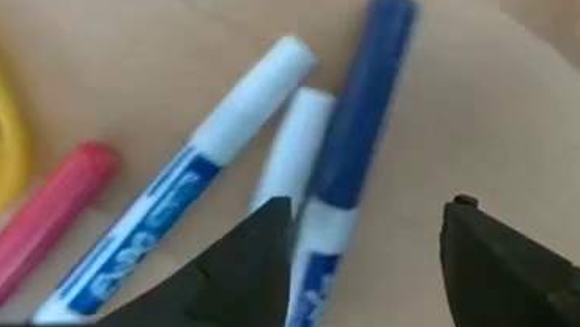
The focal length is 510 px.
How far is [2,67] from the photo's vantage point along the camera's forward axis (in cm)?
12.1

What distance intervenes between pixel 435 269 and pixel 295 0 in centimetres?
7.6

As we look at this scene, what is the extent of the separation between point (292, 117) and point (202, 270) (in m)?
0.05

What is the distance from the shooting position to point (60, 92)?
0.401 feet

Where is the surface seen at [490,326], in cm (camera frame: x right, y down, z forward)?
(3.3, 2.7, 8.2)

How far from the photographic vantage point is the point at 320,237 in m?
0.12

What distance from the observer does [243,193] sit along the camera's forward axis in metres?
0.13

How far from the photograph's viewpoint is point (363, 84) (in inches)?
4.45

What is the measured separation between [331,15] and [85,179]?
67 millimetres

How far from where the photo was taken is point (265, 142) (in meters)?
0.12

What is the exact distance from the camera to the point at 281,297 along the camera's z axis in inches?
3.56

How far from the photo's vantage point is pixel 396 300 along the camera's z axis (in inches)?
5.25

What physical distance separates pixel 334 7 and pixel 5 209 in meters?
0.09

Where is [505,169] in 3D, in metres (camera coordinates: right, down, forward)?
(0.053, 0.002, 0.122)

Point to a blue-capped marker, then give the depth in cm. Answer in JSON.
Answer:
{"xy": [358, 97], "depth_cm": 11.4}
